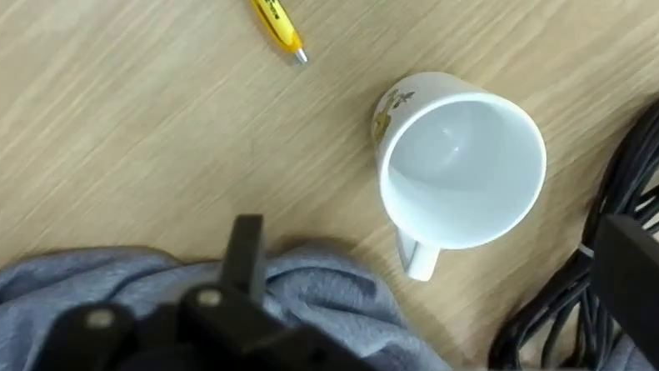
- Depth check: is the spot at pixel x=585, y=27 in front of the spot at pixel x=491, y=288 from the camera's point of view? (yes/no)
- yes
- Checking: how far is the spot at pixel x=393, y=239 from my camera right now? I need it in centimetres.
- around 45.8 cm
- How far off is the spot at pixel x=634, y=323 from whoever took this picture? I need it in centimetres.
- around 14.3 cm
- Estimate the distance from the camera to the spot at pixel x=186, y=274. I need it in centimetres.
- around 41.4 cm
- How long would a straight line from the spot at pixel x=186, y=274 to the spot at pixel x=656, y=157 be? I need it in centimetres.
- around 32.5 cm
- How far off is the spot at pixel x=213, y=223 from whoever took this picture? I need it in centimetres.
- around 43.3 cm
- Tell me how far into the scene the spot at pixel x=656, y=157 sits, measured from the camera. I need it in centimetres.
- around 41.6 cm
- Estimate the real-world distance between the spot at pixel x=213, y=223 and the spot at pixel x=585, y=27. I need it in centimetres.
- around 28.4 cm
